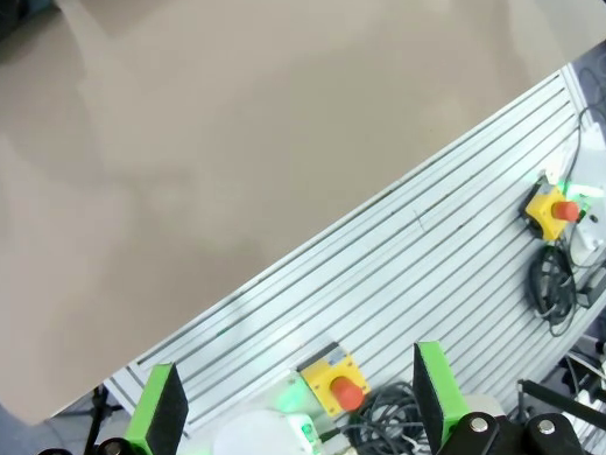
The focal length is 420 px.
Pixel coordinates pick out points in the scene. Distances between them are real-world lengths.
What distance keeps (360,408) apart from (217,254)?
1.272 feet

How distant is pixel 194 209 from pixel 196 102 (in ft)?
0.354

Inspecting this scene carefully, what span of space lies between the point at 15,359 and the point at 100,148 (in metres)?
0.245

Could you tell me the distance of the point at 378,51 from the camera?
458mm

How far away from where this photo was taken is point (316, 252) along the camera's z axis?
1.992ft

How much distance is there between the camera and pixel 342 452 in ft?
1.958

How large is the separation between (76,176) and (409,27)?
16.24 inches

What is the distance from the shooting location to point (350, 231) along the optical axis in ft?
2.034

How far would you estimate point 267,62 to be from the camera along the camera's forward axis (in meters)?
0.421

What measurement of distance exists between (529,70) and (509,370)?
576 mm

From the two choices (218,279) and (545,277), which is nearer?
(218,279)

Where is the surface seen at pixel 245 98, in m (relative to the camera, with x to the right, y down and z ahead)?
(-0.058, -0.132, 0.418)

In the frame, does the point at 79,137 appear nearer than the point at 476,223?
Yes

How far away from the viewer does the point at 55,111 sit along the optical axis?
14.12 inches

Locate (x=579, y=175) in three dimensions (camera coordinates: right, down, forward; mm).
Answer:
(548, -107, 712)

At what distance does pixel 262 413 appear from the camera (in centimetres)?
57.8

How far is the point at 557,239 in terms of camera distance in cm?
74.6

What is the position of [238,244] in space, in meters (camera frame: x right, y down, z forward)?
(-0.066, 0.017, 0.431)

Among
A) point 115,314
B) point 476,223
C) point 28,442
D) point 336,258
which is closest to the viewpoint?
point 115,314

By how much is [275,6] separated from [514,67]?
1.146 feet

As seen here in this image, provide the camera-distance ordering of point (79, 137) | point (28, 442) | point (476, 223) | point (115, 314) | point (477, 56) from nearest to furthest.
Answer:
point (79, 137)
point (115, 314)
point (477, 56)
point (476, 223)
point (28, 442)

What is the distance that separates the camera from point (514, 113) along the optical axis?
0.701 m

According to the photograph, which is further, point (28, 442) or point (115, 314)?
point (28, 442)
